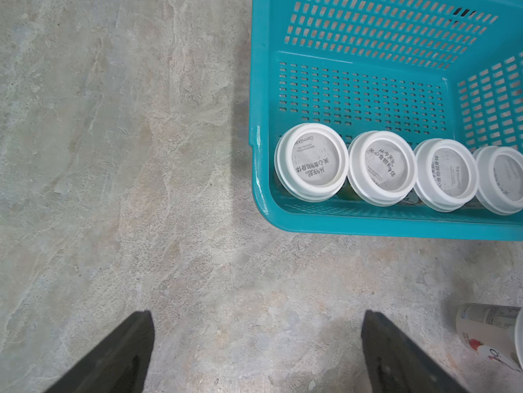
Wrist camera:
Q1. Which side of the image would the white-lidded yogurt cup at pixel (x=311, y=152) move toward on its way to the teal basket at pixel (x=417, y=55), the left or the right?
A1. Right.

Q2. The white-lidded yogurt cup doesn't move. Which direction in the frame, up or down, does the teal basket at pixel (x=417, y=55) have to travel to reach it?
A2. Down.

